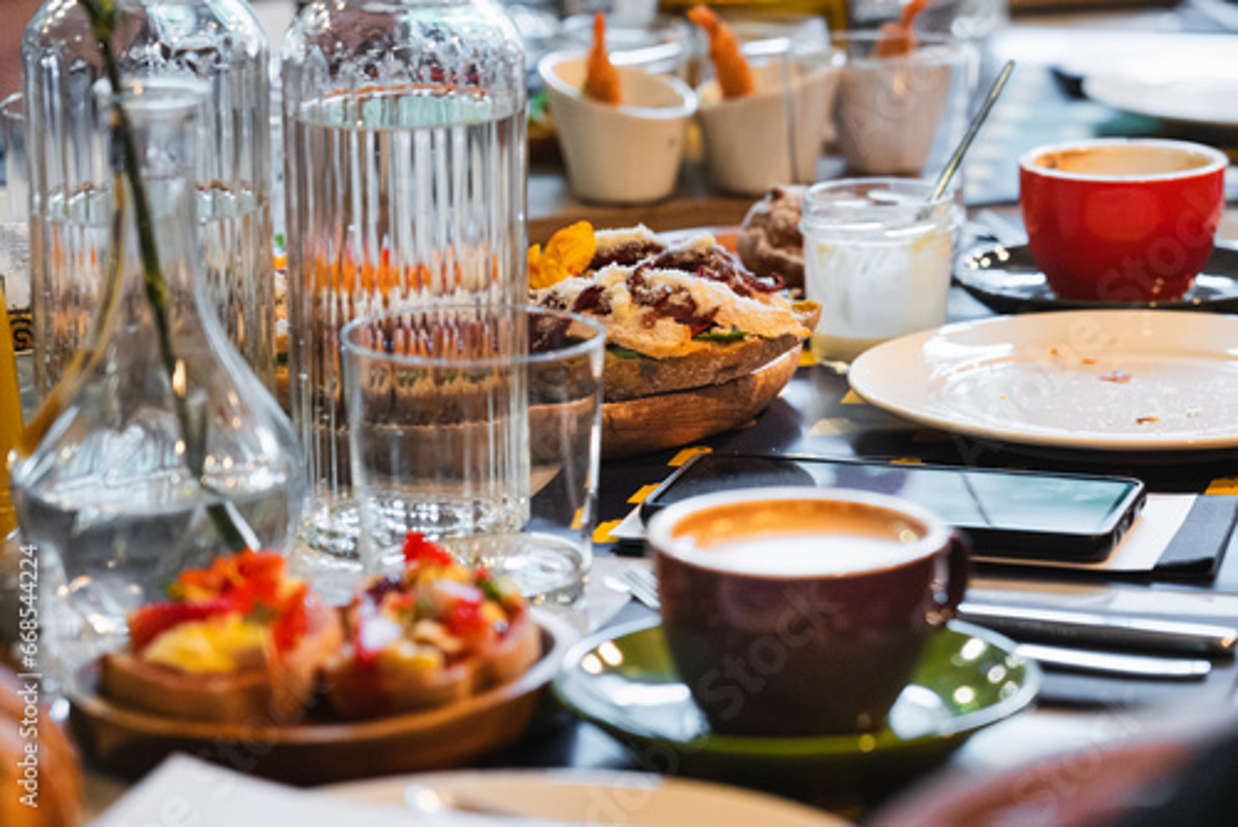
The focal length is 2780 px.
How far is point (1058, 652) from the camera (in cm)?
84.8
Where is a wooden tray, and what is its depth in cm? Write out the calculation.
Location: (325, 736)
Opposite edges: (82, 751), (533, 711)
Size in pixels = √((533 − 82)² + (751 − 711)²) = 453 px
Real size ≈ 12.3 cm
Distance from the camera = focal length × real size / size in pixels = 2780 × 12.3 / 453 = 75.5 cm
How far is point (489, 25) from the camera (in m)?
0.962
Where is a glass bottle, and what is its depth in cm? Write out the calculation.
Location: (152, 417)
Opposite edges: (117, 645), (181, 85)
Size in pixels = √((181 − 117)² + (645 − 85)²) = 564 px
Real size ≈ 17.0 cm
Distance from the camera = focal length × real size / size in pixels = 2780 × 17.0 / 564 = 83.8 cm
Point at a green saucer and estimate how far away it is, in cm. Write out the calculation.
Location: (793, 766)
Opposite edges: (555, 692), (1026, 706)
Size in pixels = √((1026 − 555)² + (706 − 692)²) = 471 px
Real size ≈ 13.3 cm
Distance from the camera = focal length × real size / size in pixels = 2780 × 13.3 / 471 = 78.5 cm
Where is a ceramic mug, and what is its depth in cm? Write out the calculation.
Location: (803, 602)
Opposite edges: (662, 617), (964, 588)
Size in pixels = √((964 − 662)² + (617 − 588)²) = 303 px
Real size ≈ 8.5 cm
Distance from the camera = focal length × real size / size in pixels = 2780 × 8.5 / 303 = 78.0 cm
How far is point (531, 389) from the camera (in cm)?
85.2
